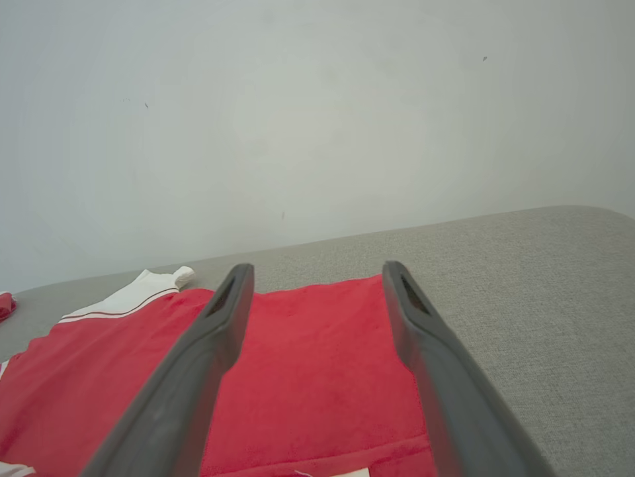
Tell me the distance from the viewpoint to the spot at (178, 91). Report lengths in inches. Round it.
About 23 in.

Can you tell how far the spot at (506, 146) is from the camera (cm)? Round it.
About 55 cm.

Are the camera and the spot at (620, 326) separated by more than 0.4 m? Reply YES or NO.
NO.

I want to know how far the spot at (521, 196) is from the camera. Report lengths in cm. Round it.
About 57 cm.

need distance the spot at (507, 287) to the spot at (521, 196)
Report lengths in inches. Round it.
About 14 in.

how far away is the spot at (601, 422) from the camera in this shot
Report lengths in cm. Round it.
About 17 cm.

